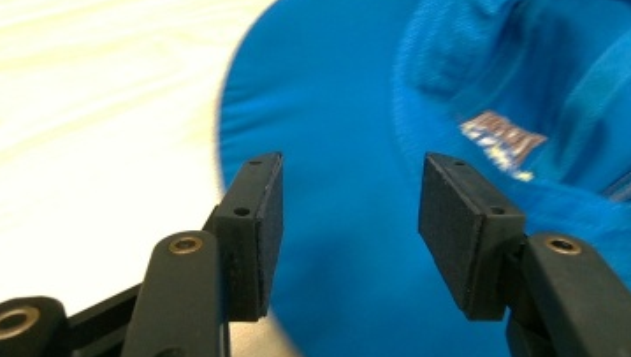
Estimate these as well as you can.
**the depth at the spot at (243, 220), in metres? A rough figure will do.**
Roughly 0.07 metres from the viewpoint.

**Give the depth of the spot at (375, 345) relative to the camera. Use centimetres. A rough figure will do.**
Depth: 12 centimetres.

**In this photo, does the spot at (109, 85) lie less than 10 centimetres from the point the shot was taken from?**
no

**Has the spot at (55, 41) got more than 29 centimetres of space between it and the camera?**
no

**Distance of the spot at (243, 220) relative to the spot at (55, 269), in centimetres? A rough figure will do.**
They're about 9 centimetres apart.

